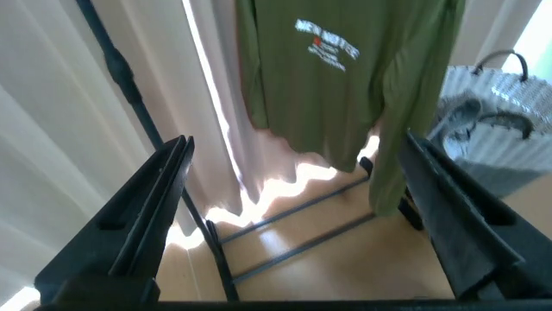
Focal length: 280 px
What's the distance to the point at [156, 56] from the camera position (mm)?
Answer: 672 mm.
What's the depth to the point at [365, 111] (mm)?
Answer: The camera is 616 mm from the point at [365, 111].
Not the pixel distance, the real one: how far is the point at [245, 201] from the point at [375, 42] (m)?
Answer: That's roughly 0.82 m.
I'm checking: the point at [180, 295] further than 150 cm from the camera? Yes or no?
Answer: No
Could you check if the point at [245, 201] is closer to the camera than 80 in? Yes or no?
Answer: Yes
